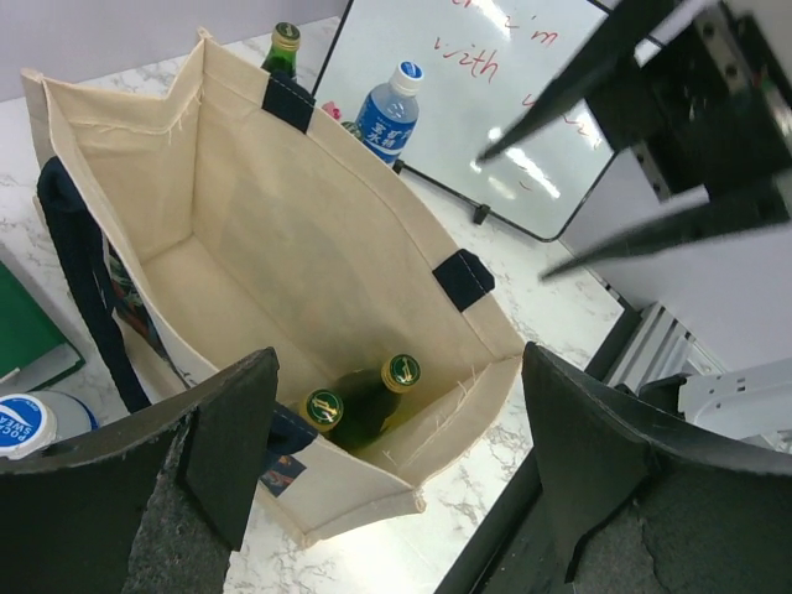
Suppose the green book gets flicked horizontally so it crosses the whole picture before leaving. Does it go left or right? Right.
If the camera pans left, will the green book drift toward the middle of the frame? Yes.
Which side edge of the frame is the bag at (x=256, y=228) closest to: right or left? Left.
